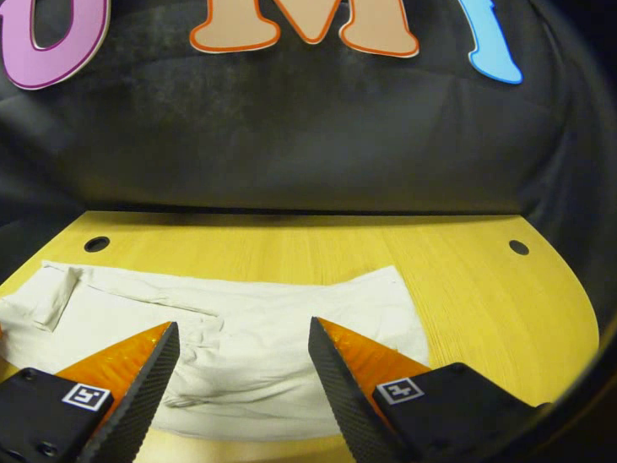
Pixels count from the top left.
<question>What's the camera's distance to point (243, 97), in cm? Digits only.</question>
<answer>33.3</answer>
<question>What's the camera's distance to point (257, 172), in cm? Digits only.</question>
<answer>43.2</answer>
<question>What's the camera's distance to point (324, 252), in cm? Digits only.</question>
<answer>43.4</answer>
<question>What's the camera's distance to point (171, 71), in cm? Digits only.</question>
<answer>27.8</answer>
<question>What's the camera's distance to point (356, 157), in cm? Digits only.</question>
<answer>42.9</answer>
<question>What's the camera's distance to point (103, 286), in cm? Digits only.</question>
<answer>27.6</answer>
